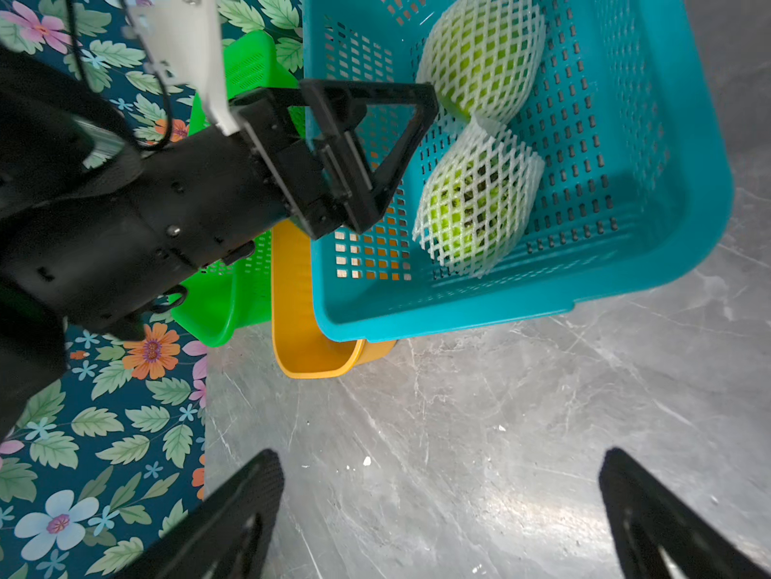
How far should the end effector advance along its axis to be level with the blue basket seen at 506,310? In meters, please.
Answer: 0.079 m.
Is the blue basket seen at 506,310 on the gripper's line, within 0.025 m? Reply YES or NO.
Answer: NO.
